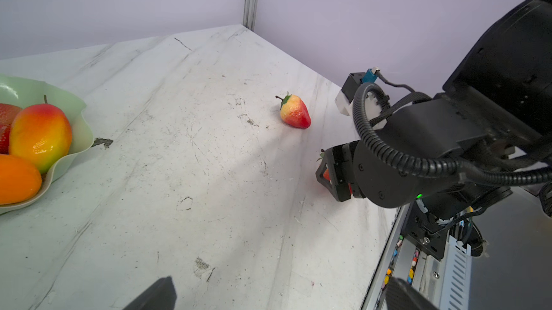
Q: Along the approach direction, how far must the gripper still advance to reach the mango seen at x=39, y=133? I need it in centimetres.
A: 17.0 centimetres along the approach axis.
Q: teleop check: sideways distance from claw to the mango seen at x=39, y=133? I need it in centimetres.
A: Probably 26.5 centimetres to the left.
